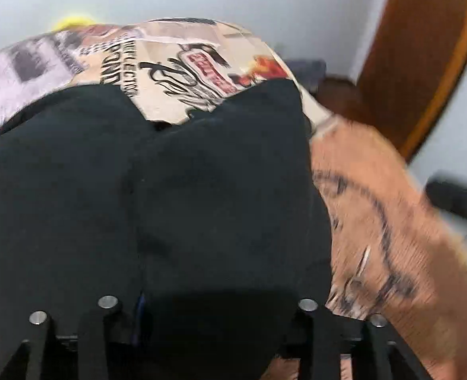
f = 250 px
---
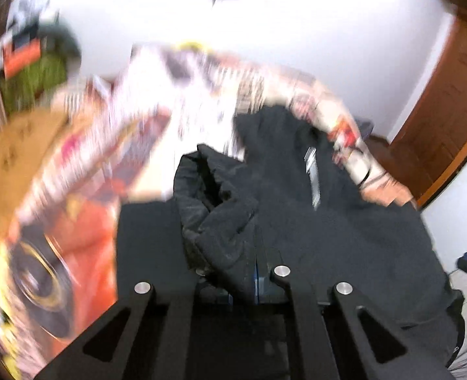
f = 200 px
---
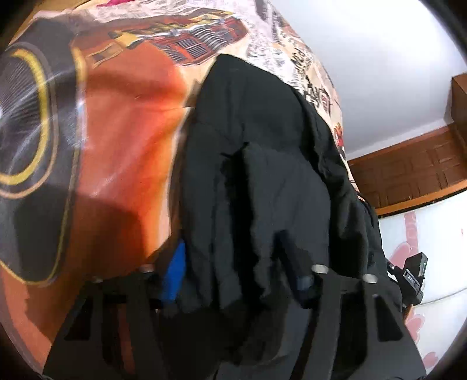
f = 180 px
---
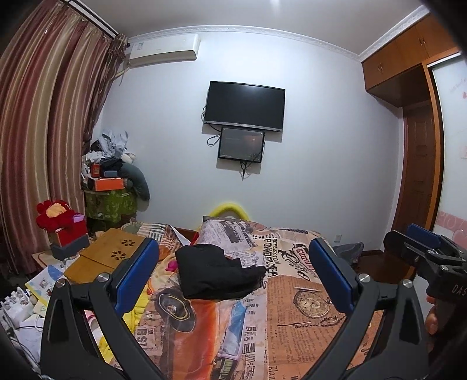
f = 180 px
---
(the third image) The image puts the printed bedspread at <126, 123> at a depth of 9 centimeters.
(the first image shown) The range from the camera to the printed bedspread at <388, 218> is 22 centimeters.
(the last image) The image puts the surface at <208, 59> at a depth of 153 centimeters.
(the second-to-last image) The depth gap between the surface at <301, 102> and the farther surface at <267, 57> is 15 centimeters.
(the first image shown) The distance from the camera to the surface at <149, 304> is 8 centimeters.
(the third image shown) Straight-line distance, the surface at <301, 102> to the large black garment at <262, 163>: 9 centimeters.
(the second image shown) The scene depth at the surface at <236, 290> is 7 centimeters.
